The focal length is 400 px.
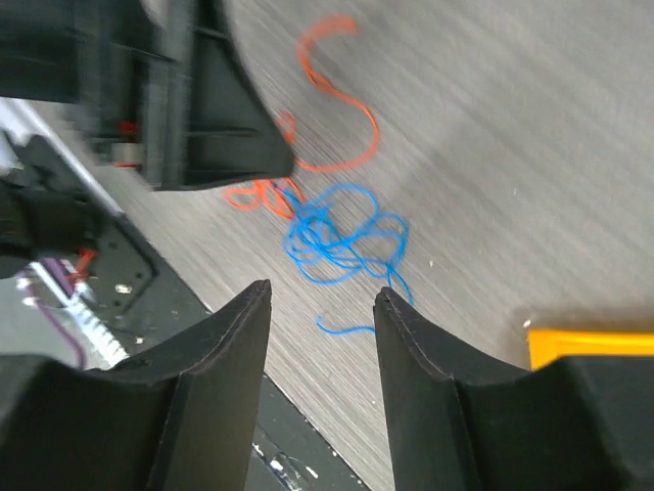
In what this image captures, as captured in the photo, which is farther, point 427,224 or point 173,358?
point 427,224

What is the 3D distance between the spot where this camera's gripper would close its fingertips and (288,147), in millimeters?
93

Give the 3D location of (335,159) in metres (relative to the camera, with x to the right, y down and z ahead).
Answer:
(0.006, -0.069, 0.320)

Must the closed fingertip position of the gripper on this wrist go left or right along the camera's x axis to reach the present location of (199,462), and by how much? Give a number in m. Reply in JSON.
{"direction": "left", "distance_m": 0.021}

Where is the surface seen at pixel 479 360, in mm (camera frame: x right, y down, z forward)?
(30, 23, 80)

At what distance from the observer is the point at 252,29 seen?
0.33m

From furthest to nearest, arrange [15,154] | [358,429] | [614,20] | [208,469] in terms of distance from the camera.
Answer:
[15,154] > [358,429] > [614,20] > [208,469]

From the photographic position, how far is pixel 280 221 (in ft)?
1.11

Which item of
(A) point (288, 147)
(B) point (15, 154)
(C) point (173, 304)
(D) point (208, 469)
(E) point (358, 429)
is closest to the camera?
(D) point (208, 469)

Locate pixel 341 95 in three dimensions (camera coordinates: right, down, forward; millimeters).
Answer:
(10, -117, 313)

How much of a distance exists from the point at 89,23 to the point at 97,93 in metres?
0.02

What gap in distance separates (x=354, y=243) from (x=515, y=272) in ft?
0.40

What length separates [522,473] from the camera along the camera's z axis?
46 millimetres

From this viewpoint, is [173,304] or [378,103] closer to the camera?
[378,103]

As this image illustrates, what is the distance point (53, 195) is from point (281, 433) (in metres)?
0.29

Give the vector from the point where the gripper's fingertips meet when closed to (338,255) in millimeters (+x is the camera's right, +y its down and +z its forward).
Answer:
(11, -10, 176)

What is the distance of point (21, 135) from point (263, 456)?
1.328 feet

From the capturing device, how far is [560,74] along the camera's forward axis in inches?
10.58

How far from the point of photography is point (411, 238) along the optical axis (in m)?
0.31

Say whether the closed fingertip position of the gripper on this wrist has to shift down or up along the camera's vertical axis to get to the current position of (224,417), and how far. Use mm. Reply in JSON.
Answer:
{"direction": "down", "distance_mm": 20}

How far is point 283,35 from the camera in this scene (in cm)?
32.2

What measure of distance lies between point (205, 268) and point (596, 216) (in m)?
0.31

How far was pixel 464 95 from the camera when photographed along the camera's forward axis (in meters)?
0.29

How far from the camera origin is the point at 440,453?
0.07 metres

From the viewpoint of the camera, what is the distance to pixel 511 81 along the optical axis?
27.8 centimetres

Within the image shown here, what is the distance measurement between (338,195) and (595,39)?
0.665ft

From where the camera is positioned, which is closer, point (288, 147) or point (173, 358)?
point (173, 358)
